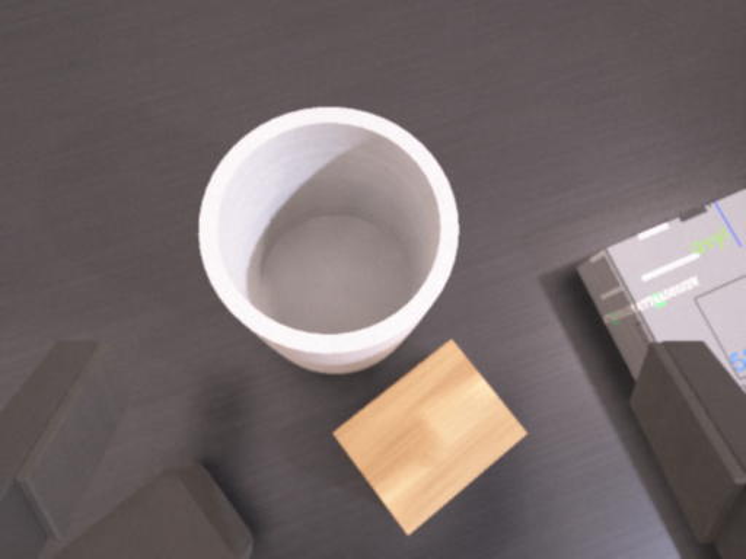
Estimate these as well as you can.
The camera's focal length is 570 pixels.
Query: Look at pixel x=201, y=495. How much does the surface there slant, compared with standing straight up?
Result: 0°
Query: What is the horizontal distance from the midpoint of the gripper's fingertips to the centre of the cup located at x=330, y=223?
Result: 1.2 inches
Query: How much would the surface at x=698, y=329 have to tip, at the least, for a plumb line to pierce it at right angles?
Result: 0°
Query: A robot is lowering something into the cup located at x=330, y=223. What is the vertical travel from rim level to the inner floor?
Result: 2.1 inches
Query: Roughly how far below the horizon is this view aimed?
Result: 76°
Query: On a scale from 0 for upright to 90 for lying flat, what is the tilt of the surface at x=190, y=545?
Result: 90°
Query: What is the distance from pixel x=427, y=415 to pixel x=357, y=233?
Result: 2.3 inches
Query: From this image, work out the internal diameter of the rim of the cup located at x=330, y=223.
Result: 1.7 inches
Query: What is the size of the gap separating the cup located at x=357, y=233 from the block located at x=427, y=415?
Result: 0.3 inches
